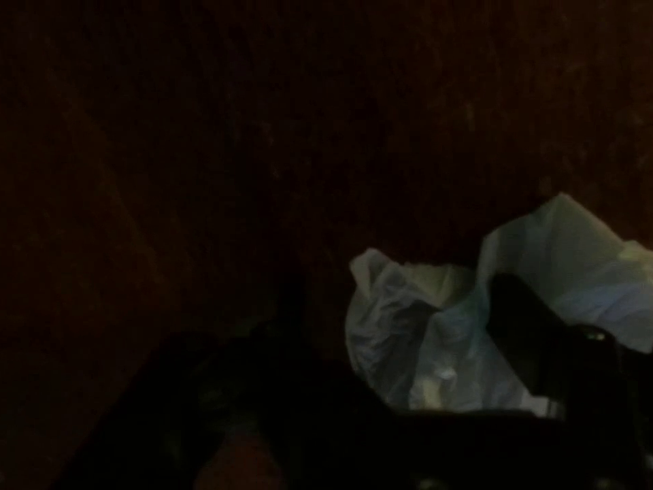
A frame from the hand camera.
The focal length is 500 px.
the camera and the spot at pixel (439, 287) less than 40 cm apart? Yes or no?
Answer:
yes
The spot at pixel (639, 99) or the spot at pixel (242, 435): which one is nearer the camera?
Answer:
spot at pixel (639, 99)
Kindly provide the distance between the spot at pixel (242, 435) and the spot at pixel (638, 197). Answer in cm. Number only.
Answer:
16.1
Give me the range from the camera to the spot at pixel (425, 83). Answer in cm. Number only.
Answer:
14.8
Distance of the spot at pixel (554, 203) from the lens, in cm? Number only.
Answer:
15.8
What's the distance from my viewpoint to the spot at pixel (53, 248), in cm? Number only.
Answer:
16.1
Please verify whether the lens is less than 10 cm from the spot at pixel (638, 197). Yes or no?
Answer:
no
